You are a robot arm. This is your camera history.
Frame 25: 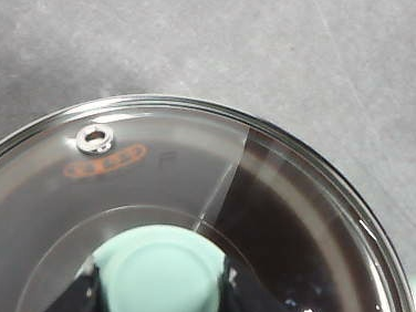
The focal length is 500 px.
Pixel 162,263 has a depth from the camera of 11.5cm.
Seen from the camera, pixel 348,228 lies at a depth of 17.0cm.
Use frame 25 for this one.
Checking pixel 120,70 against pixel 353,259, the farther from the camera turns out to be pixel 120,70.
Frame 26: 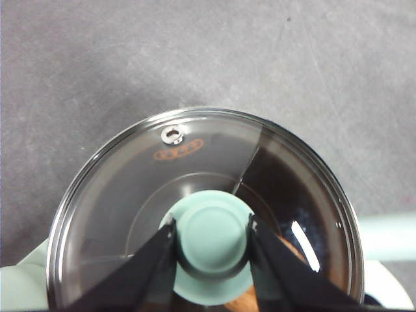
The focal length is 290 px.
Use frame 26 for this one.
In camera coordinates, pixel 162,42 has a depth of 36.7cm.
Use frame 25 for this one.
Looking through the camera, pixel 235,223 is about 18.6cm away.
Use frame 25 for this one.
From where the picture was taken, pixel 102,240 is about 18.5cm away.
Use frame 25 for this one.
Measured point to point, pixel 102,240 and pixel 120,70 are 19.3cm apart.
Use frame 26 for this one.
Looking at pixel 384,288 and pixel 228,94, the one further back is pixel 228,94.
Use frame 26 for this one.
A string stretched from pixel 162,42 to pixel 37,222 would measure 24.5cm.
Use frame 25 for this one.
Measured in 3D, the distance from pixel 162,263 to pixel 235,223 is 7.4cm.
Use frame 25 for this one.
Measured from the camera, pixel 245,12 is 38.5cm away.
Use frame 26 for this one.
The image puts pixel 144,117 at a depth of 33.2cm.
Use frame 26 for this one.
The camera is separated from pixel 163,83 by 34.7cm.
